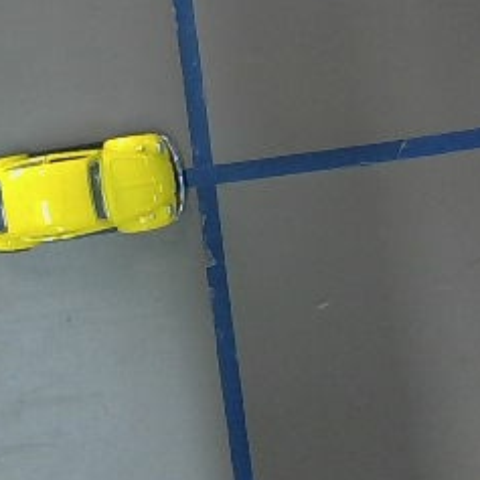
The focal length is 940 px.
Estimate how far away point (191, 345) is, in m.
0.48
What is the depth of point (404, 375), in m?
0.48
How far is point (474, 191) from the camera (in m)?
0.47
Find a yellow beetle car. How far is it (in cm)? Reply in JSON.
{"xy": [124, 185], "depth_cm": 44.9}
